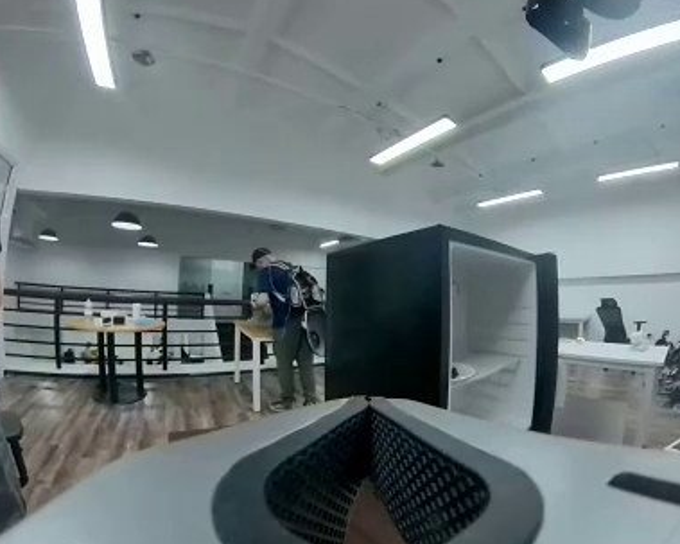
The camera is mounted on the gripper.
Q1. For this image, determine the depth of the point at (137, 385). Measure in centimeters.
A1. About 247.0 centimeters from the camera.

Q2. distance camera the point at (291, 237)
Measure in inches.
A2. I'd estimate 198.1 inches.

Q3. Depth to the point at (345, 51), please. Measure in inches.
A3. Roughly 98.4 inches from the viewpoint.

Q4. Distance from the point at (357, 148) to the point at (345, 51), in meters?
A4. Looks like 1.826 meters.

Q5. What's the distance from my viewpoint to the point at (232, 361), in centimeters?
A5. I'd estimate 371.0 centimeters.

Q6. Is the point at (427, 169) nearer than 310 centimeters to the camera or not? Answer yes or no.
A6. No

